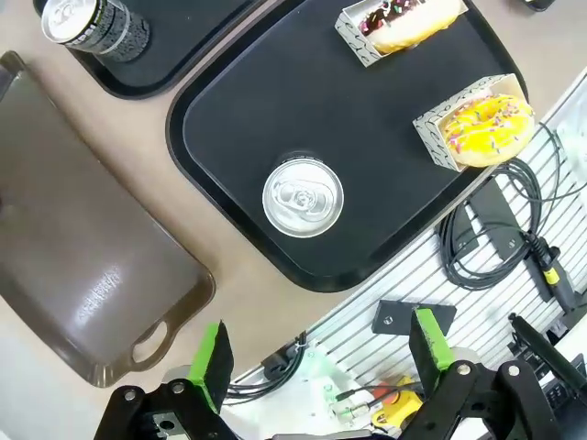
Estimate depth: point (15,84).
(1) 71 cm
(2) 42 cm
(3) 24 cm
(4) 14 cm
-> 3
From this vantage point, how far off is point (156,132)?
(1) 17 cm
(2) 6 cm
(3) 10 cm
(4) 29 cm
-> 4
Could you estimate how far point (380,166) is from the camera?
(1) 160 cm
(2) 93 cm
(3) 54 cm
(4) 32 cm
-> 4
